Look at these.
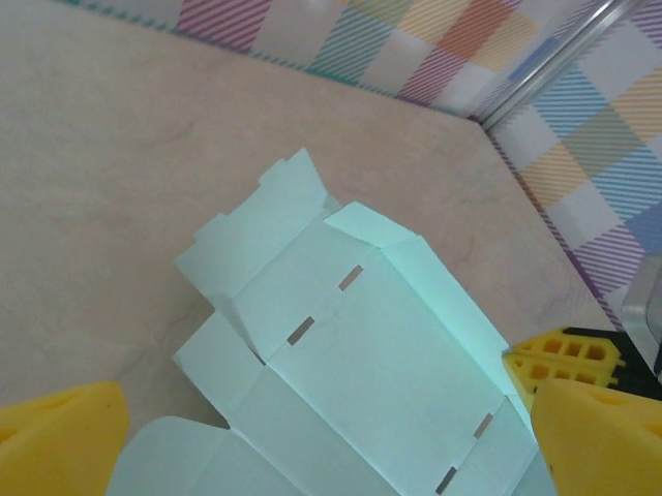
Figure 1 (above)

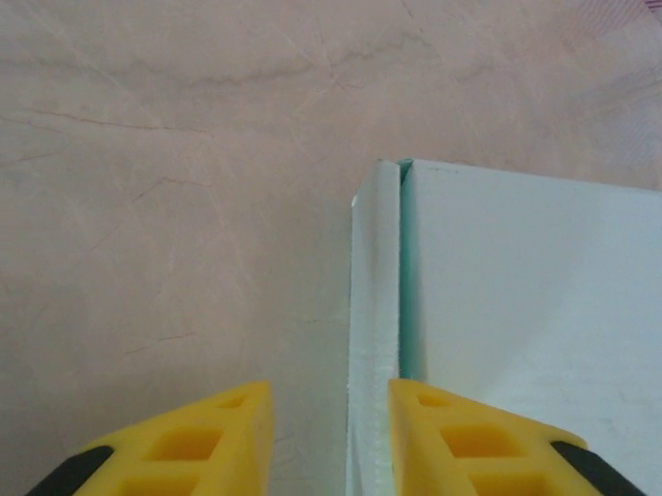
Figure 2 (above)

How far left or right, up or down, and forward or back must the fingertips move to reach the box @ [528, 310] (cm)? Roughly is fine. 6 to the right; 1 up; 3 forward
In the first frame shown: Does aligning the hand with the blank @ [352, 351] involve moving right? Yes.
